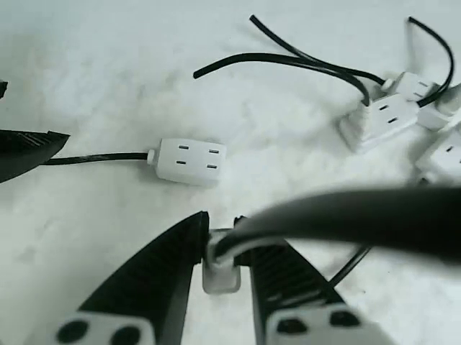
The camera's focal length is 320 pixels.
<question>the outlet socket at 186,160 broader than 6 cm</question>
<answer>no</answer>
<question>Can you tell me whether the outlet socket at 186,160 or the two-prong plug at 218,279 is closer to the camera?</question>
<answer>the two-prong plug</answer>
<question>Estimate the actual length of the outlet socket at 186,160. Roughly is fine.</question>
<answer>6 cm</answer>
